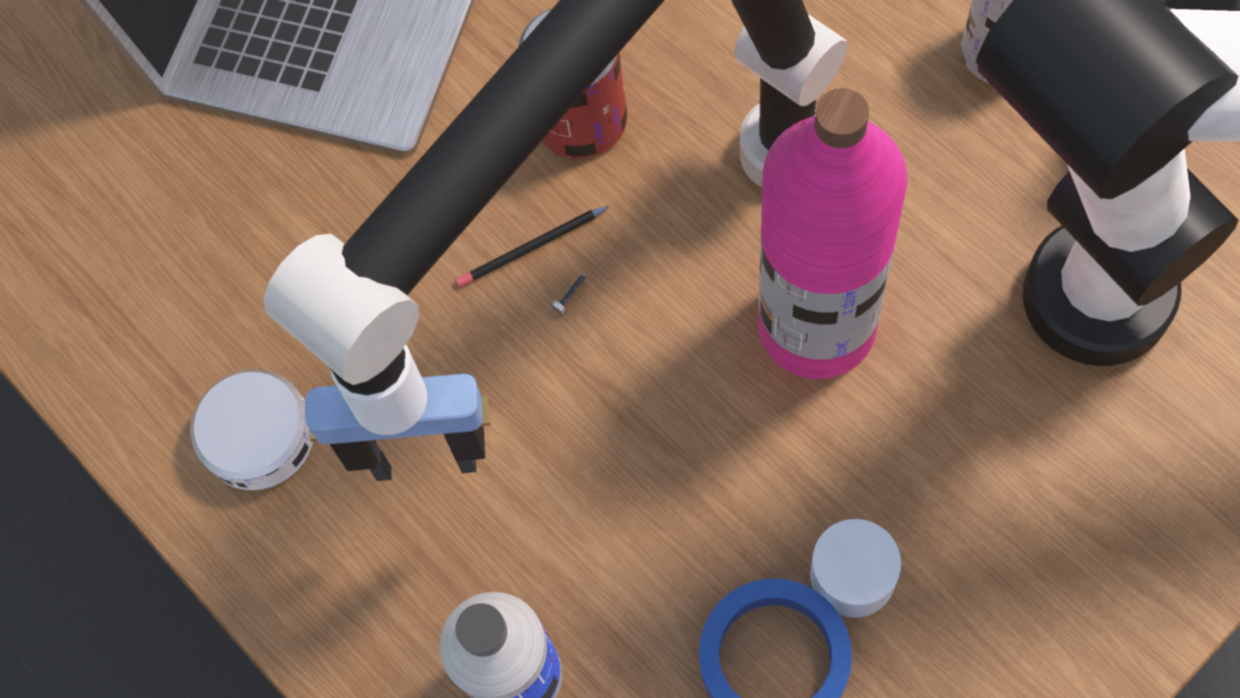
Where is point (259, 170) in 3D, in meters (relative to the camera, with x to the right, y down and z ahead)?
(-0.287, -0.142, 1.262)

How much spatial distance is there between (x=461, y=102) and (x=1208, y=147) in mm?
583

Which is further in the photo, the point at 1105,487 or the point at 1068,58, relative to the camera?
the point at 1105,487

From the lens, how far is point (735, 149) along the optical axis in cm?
123.9

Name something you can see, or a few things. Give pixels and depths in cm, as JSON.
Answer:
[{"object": "bolt", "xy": [567, 296], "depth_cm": 119.4}]

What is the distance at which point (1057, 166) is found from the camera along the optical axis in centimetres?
121.4

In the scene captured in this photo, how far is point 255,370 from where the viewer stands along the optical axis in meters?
1.161

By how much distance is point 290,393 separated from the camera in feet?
3.775

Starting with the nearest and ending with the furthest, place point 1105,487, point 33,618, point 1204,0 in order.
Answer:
point 1204,0, point 1105,487, point 33,618

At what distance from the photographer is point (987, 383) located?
1153 millimetres

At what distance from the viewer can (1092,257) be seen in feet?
3.446

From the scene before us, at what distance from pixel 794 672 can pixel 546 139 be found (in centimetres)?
44.8

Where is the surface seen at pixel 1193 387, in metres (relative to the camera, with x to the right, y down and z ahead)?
(0.414, 0.028, 1.141)

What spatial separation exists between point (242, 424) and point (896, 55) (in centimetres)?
58.4

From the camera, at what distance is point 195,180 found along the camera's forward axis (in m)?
1.263

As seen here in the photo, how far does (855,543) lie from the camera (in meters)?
1.075

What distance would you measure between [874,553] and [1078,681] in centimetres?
16.3

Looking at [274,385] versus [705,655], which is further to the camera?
[274,385]
